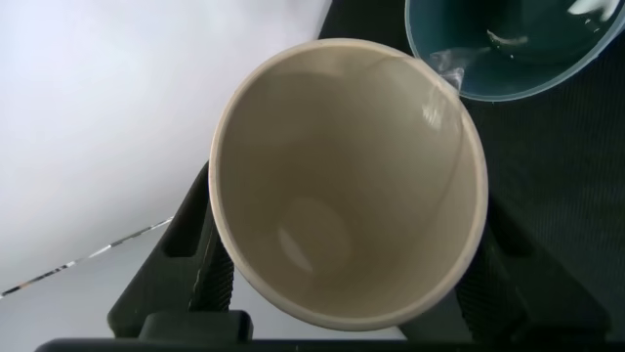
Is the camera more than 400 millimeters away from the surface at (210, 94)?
no
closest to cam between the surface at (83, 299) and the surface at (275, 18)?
the surface at (275, 18)
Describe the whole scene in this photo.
A cream-beige cup is seen from above, held between the black fingers of a gripper. A dark teal container is partly visible at the top right, over a dark surface. The left side is a plain pale grey-white area with a thin, dark patterned strip near its lower edge.
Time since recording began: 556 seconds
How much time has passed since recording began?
556 seconds
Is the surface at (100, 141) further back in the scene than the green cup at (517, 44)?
yes
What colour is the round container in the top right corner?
Dark teal green
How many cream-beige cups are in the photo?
There is one cream-beige cup.
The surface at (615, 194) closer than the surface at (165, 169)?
yes
